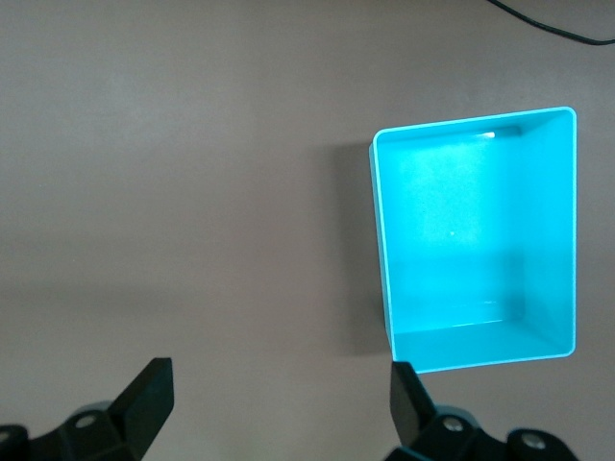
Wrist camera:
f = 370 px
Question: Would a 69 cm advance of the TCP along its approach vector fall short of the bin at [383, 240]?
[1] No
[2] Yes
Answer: [1]

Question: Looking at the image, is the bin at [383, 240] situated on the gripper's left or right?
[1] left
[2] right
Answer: [2]

